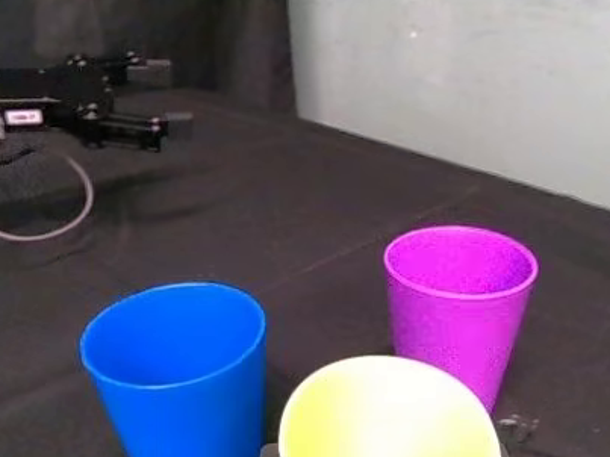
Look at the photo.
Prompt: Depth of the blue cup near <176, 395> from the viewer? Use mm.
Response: 180 mm

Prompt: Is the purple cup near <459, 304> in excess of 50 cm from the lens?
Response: no

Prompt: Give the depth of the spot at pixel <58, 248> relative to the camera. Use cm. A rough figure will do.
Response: 46 cm

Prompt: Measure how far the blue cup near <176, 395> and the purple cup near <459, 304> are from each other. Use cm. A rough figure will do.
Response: 11 cm

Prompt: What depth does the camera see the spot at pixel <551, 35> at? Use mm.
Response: 754 mm

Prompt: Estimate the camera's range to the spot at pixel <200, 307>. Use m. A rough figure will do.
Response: 0.24 m

